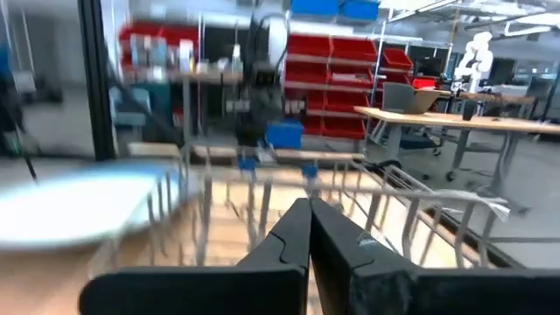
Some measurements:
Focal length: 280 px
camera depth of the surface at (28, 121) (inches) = 30.3
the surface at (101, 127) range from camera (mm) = 700
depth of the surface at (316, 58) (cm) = 311.3
